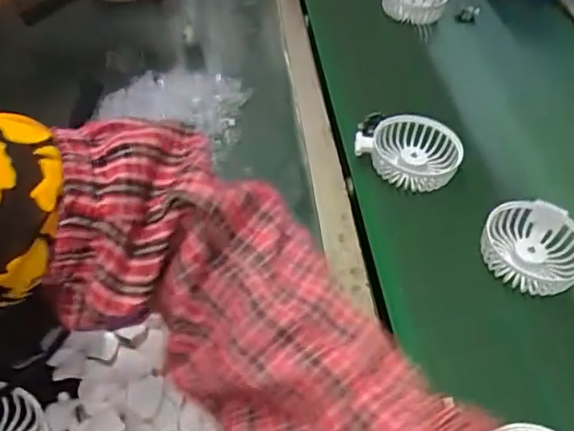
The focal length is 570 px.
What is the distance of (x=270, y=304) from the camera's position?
0.786 ft

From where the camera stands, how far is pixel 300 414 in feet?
0.791

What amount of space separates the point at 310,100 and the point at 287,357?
0.454 meters

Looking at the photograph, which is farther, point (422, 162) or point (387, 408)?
point (422, 162)

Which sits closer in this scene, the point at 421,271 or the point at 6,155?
the point at 6,155

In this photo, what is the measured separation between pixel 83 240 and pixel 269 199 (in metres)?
0.083

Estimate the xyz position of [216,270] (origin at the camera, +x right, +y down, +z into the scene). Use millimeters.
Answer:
(-32, 25, 252)

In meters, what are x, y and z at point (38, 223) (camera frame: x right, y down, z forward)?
(-0.096, 0.003, 0.217)

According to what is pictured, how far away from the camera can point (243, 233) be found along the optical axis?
257 mm

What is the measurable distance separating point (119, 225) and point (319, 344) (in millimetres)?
98

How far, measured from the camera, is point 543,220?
0.524 meters

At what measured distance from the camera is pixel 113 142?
25.1 cm

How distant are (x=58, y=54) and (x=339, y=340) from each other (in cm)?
56.8

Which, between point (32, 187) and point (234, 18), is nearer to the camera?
point (32, 187)

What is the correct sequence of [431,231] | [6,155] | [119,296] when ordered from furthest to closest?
[431,231] > [119,296] > [6,155]

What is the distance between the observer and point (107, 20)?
0.659 meters

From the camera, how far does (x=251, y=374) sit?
0.790 ft

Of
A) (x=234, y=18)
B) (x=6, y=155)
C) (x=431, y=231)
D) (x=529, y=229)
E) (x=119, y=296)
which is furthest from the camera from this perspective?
(x=234, y=18)

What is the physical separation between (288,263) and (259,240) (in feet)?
0.054

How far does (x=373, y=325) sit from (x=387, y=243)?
1.266 ft

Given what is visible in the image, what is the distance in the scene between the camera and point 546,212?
1.709ft

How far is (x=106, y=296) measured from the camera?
0.239 meters

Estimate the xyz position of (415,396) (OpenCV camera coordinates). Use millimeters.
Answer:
(52, 73, 229)
